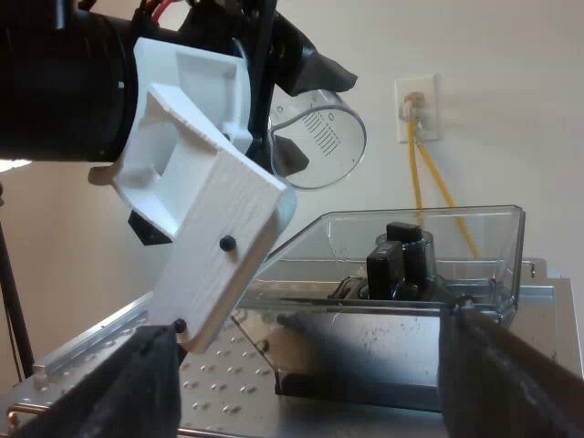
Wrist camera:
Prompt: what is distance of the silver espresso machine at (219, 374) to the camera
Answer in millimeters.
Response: around 316mm

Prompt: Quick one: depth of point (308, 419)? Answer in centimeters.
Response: around 26.2cm

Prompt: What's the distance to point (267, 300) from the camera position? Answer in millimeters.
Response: around 261mm

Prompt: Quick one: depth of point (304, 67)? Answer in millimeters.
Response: around 252mm

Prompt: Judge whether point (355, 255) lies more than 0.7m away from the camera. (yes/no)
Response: no

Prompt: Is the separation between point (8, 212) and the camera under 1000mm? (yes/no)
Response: no

